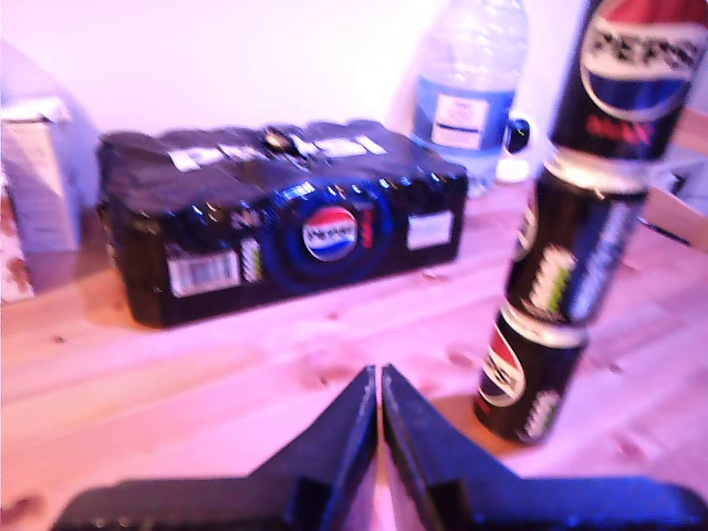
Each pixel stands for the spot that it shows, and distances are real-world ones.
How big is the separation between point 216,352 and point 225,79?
391 millimetres

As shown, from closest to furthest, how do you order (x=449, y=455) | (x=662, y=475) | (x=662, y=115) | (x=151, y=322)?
(x=449, y=455) → (x=662, y=115) → (x=662, y=475) → (x=151, y=322)

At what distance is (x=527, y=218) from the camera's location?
32.8cm

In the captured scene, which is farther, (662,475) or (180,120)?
(180,120)

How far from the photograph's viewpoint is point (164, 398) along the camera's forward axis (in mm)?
410

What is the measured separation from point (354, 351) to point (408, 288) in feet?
0.444

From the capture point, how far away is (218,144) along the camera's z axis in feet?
1.939

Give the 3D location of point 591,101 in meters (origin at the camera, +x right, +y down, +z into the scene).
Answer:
(0.121, -0.090, 0.265)

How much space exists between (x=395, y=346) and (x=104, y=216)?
32.9 cm

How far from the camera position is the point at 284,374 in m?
0.444

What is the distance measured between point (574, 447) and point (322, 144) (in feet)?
1.432

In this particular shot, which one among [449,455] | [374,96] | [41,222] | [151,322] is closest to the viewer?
[449,455]

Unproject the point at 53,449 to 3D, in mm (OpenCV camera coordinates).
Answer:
(-221, 128, 360)

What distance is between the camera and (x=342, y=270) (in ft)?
1.814

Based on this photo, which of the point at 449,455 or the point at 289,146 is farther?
the point at 289,146

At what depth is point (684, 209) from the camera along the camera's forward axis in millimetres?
835

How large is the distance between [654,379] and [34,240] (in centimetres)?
67.3

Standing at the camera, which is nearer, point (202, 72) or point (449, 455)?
point (449, 455)

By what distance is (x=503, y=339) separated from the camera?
0.364 metres

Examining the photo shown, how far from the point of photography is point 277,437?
386 mm

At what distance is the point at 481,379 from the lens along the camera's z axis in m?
0.402

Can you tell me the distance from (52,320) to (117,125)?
0.899ft

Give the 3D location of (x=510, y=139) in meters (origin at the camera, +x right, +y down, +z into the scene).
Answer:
(0.260, -0.230, 0.876)
